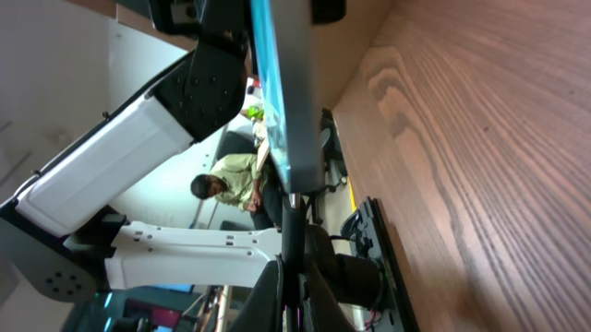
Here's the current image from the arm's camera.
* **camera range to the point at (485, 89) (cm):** 36
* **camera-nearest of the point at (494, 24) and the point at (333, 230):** point at (494, 24)
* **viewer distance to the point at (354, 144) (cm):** 65
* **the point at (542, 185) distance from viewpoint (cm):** 27
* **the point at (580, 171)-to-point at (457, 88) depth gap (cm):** 16
